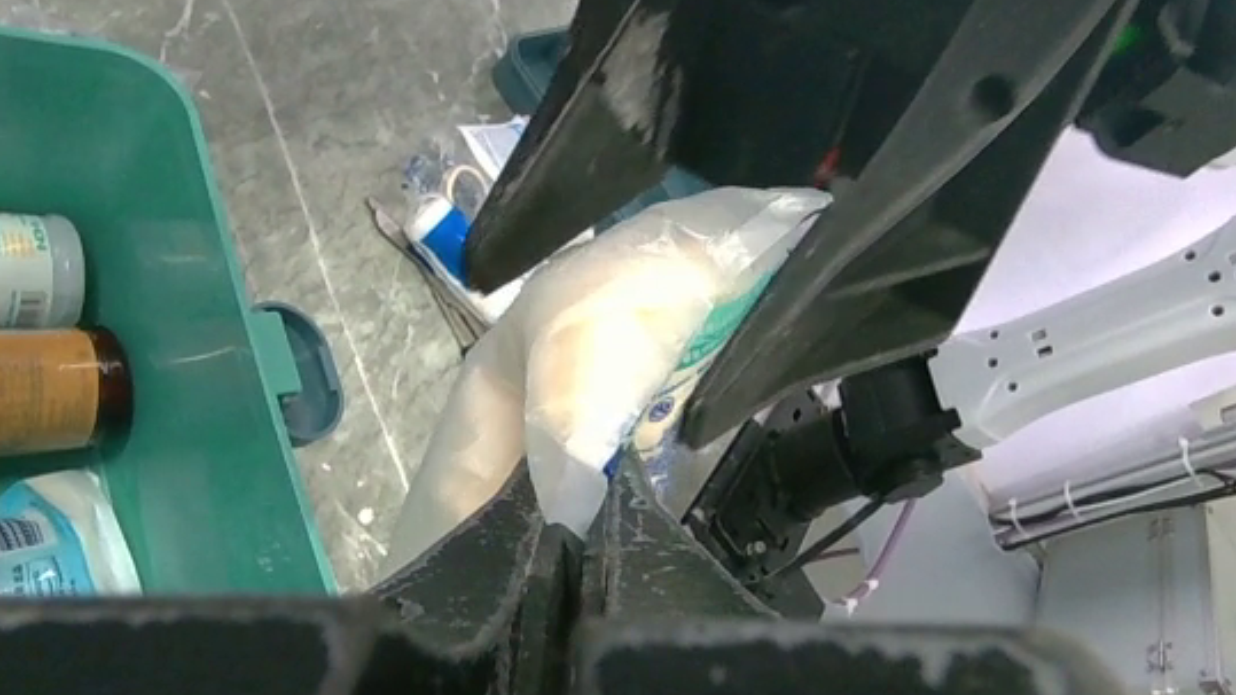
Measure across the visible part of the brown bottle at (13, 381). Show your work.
True size: about 3.9 cm
Opposite edges: (13, 332), (15, 451)
Size in pixels = sqrt((15 - 13)^2 + (451 - 332)^2) = 119 px
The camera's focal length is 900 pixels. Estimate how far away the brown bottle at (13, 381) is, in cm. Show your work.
Depth = focal length * true size / size in pixels = 900 * 3.9 / 119 = 29.5 cm
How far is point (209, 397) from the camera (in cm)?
28.4
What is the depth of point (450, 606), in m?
0.08
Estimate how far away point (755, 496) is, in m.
0.61
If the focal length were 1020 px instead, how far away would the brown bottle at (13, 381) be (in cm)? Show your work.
Depth = focal length * true size / size in pixels = 1020 * 3.9 / 119 = 33.4 cm
